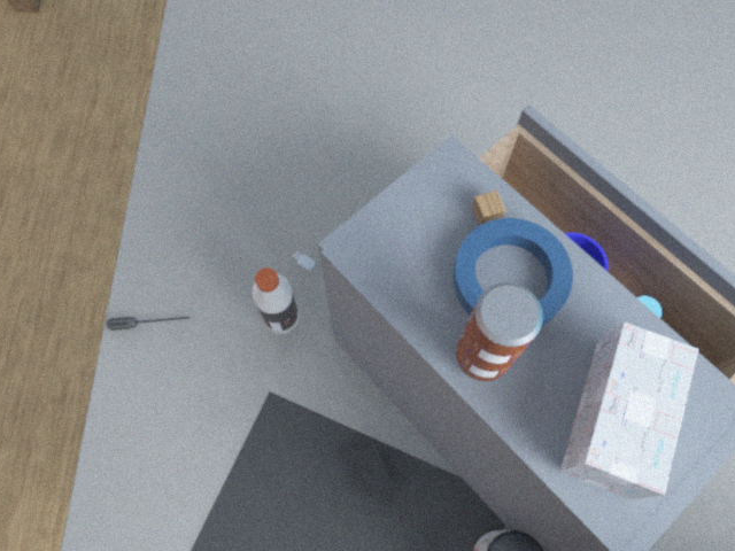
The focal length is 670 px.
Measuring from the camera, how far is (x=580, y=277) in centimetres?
67.8

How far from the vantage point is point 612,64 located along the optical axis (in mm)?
1190

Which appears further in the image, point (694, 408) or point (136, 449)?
point (136, 449)

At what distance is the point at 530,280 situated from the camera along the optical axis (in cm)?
67.7

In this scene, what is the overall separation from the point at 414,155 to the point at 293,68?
0.909 ft

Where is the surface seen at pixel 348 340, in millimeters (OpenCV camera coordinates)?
(-26, 88, 909)

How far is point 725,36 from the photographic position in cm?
121.2

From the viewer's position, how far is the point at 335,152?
1.124 m

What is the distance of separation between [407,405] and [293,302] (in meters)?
0.214

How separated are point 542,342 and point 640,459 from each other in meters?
0.148

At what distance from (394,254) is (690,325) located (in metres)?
0.372

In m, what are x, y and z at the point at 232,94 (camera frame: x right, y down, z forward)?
(-0.237, -0.317, 1.167)

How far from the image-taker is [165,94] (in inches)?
45.96

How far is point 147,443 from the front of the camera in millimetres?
949

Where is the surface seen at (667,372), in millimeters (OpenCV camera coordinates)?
(254, 82, 566)

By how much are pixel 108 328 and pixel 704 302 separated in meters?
0.804

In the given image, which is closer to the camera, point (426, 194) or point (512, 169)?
point (426, 194)

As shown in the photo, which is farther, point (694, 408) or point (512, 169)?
point (512, 169)

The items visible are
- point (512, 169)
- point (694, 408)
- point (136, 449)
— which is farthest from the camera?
point (136, 449)

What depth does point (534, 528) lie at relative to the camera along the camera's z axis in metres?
0.775

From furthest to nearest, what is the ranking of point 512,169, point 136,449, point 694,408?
1. point 136,449
2. point 512,169
3. point 694,408

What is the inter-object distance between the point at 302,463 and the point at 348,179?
18.07 inches

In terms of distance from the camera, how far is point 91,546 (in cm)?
89.9
